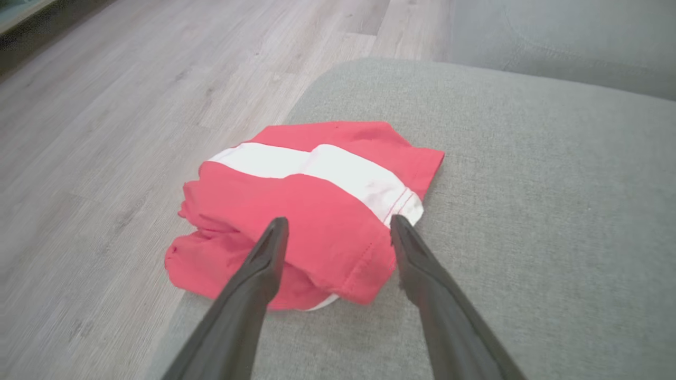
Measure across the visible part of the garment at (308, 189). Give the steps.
Real size ~ 15.3 cm
Endpoints: (277, 310), (326, 122)
Size in the image = sqrt((326 - 277)**2 + (310 - 122)**2) = 194 px
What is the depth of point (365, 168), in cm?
17.2
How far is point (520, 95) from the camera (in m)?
0.255
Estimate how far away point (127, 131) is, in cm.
82.1
